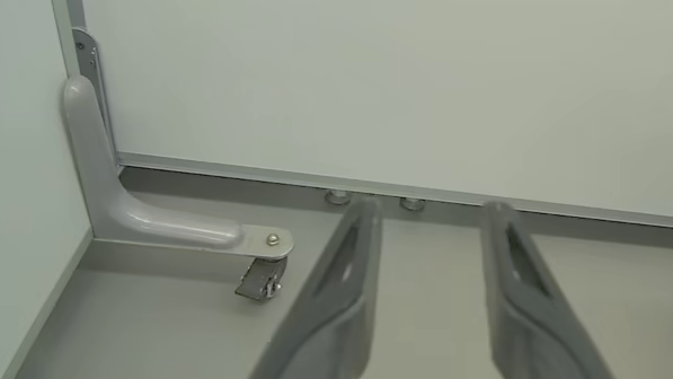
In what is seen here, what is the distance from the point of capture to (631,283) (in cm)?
73.8

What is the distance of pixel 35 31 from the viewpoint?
464 mm

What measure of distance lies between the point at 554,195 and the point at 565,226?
119 mm

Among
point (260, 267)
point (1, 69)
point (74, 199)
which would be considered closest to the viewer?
point (1, 69)

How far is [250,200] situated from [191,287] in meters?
0.170

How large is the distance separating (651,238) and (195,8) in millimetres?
739

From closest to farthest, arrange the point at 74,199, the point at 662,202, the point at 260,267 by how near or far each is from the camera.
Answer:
1. the point at 74,199
2. the point at 260,267
3. the point at 662,202

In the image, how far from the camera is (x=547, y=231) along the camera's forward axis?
806 mm

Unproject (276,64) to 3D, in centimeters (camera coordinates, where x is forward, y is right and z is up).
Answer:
(63.6, -6.5, 14.2)

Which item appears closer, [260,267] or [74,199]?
[74,199]

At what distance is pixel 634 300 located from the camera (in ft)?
2.344

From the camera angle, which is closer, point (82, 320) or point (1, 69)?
point (1, 69)

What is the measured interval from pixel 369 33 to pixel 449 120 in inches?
5.88

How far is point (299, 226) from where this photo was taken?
77.4 centimetres

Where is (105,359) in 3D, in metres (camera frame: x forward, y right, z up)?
(0.598, -0.235, -0.175)

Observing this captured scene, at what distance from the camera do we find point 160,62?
64.2 centimetres

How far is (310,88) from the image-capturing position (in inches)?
25.65

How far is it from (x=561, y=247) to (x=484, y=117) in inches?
10.50

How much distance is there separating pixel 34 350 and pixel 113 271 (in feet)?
0.394

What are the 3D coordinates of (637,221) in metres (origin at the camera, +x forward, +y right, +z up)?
(0.753, 0.446, -0.047)

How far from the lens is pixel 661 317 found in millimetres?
692

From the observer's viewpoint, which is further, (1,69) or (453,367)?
(453,367)

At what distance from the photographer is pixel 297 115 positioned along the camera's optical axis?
67.7 centimetres
